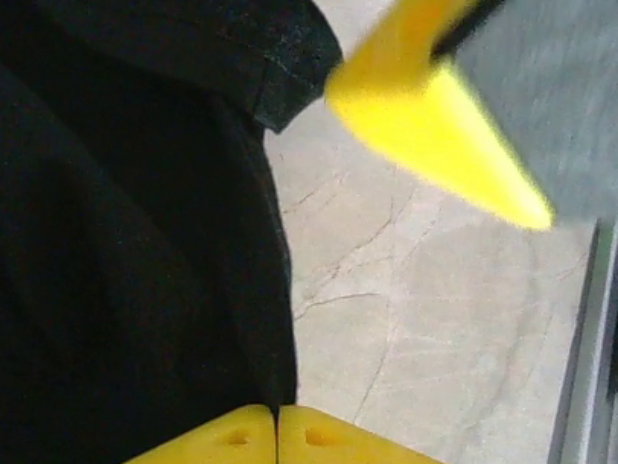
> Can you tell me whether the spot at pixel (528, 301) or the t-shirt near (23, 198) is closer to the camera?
the t-shirt near (23, 198)
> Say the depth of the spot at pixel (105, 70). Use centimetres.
13.6 cm
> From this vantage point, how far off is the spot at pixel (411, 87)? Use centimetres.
7.4 cm
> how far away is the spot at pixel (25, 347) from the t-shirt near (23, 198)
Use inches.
1.2 in
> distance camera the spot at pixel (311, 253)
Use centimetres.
19.1 cm
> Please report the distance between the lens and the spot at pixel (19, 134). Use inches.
4.9 in
